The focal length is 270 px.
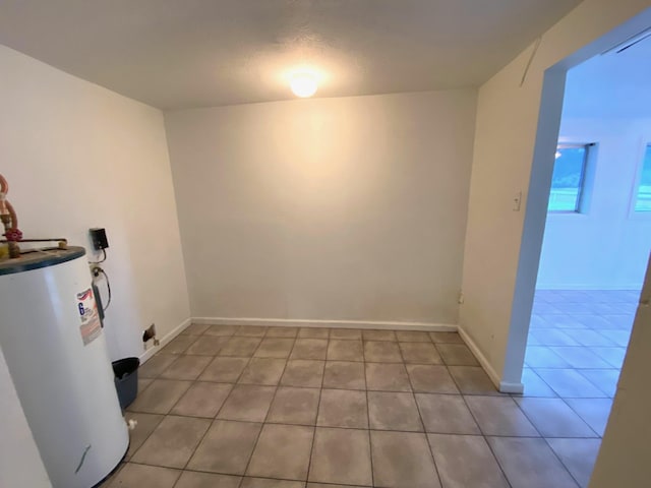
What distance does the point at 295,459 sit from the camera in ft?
4.84

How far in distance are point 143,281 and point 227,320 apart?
3.18 ft

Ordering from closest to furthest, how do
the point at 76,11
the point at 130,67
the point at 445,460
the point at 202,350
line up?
the point at 76,11
the point at 445,460
the point at 130,67
the point at 202,350

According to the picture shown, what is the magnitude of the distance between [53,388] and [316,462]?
1.30m

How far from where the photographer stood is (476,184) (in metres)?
2.35

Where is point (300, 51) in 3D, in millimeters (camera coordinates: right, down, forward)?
(-148, -1148, 1602)

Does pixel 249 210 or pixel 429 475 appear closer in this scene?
pixel 429 475

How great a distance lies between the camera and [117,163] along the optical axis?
2111mm

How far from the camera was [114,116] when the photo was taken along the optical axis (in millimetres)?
2088

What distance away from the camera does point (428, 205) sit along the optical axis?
8.34 ft

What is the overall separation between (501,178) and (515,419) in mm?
1601

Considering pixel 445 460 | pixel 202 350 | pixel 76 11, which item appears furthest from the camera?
pixel 202 350

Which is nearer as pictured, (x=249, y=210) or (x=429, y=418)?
(x=429, y=418)

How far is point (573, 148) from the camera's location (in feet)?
12.1

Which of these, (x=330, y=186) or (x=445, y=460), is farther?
(x=330, y=186)

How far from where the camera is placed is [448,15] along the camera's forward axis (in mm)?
1295

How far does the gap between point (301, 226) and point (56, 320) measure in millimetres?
1877

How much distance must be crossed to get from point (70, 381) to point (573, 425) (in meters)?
2.75

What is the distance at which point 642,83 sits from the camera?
2.47 meters

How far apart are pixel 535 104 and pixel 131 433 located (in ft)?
10.3

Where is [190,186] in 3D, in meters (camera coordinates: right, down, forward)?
(-1.37, -0.58, 2.73)

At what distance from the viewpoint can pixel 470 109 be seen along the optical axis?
2.33 meters

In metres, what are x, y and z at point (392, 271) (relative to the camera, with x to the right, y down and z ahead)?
(0.67, 0.28, 2.71)
